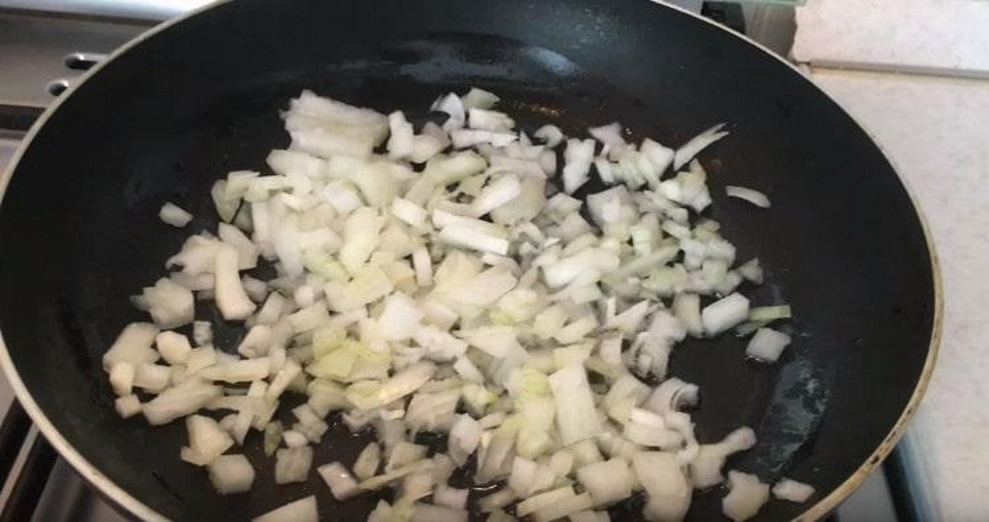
Along the camera's viewing axis, the diced onion piece at pixel 179,401 is 15.4 inches out.
At its longest, the diced onion piece at pixel 179,401 measures roughly 0.8 inches.
